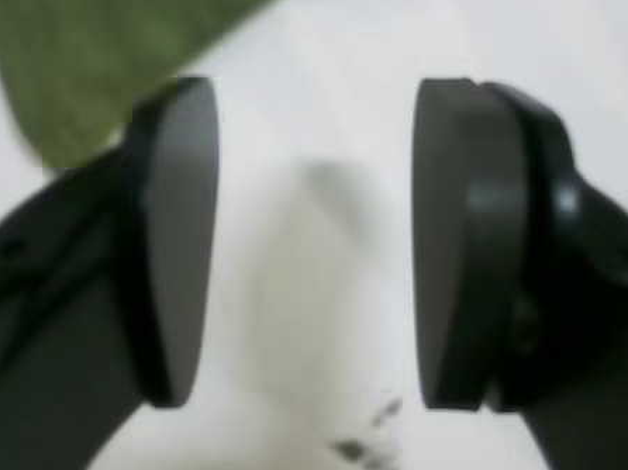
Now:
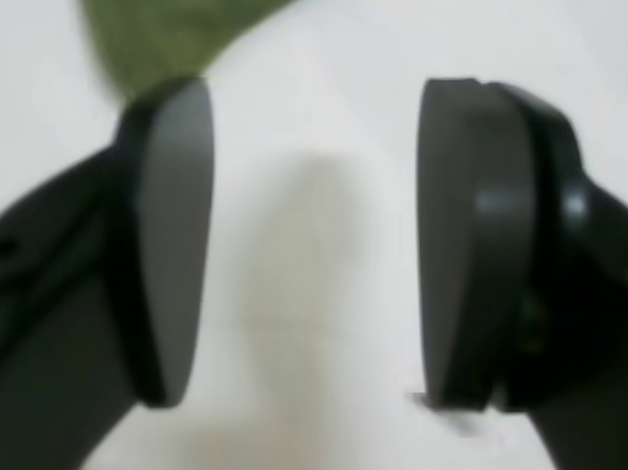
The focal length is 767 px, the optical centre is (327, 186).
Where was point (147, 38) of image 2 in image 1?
[59, 103]
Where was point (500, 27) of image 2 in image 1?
[381, 79]
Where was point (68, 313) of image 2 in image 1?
on the gripper
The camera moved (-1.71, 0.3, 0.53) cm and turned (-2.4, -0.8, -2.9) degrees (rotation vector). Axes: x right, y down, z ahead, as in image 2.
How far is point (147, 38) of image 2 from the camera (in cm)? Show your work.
Match in image 1: (59, 103)
Lens distortion: small
Corrected for the turn = (59, 103) rotated by (2.4, 0.8, 2.9) degrees = (75, 58)
Shift in x = 75 - 147 = -72 px
Pixels from centre = 75 - 327 = -252 px
Depth = (focal length * move right - pixels from centre * move ahead) / shift = (767 * (-1.71) - (-252) * 0.53) / (-72) = (-1311.57 - (-133.56)) / (-72) = -1178.01 / (-72) = 16.4 cm
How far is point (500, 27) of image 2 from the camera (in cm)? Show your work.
Match in image 1: (381, 79)
Lens distortion: small
Corrected for the turn = (381, 79) rotated by (2.4, 0.8, 2.9) degrees = (398, 49)
Shift in x = 398 - 500 = -102 px
Pixels from centre = 398 - 327 = 71 px
Depth = (focal length * move right - pixels from centre * move ahead) / shift = (767 * (-1.71) - 71 * 0.53) / (-102) = (-1311.57 - 37.63) / (-102) = -1349.2 / (-102) = 13.2 cm
